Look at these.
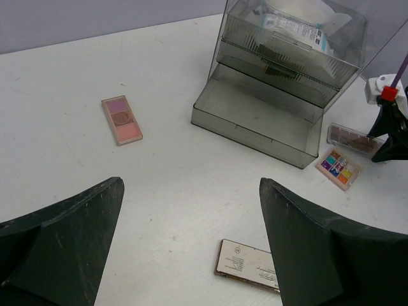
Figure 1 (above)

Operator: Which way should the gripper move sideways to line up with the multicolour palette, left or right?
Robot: right
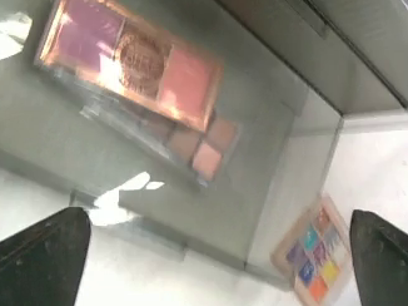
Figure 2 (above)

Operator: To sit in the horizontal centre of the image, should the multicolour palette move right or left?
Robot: left
